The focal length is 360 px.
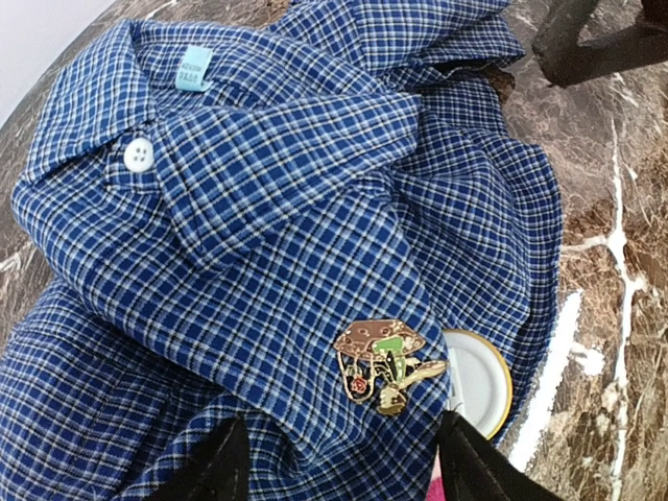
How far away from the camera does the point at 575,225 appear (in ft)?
0.537

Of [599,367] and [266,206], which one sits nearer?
[266,206]

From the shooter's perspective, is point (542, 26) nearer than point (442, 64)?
Yes

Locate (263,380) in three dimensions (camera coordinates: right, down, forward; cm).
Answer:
(-1.7, 3.4, 8.8)

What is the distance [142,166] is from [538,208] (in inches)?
6.57

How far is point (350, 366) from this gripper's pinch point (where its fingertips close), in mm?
22

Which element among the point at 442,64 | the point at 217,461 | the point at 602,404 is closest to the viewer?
the point at 217,461

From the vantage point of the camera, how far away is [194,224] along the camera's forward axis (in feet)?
0.328

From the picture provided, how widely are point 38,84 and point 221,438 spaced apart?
470 mm

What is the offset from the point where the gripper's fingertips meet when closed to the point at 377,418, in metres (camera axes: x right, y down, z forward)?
(0.012, -0.003, 0.007)

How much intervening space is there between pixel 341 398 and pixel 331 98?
10.1cm

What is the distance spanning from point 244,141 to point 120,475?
10.7 cm

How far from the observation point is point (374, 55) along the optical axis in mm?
151

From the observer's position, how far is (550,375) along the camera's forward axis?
13.9cm

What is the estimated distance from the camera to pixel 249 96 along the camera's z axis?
0.126m

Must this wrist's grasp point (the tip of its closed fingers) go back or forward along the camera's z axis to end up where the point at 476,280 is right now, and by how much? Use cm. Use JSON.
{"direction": "forward", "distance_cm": 5.5}

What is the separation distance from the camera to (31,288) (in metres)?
0.195

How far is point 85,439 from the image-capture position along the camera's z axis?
0.078 metres

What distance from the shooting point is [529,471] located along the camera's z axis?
124mm

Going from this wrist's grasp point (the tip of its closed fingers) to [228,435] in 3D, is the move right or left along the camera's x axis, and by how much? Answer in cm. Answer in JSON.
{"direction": "left", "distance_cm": 2.6}

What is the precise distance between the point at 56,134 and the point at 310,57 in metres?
0.109

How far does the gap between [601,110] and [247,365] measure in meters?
0.269

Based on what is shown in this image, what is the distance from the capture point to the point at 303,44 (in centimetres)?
14.0

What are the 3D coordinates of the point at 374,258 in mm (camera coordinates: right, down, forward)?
(14, 3, 108)

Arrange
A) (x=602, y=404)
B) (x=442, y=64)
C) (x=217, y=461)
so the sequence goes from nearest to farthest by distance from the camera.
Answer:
(x=217, y=461), (x=602, y=404), (x=442, y=64)

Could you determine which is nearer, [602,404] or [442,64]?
[602,404]

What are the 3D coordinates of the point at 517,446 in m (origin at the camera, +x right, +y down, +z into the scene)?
(0.085, 0.089, 0.129)
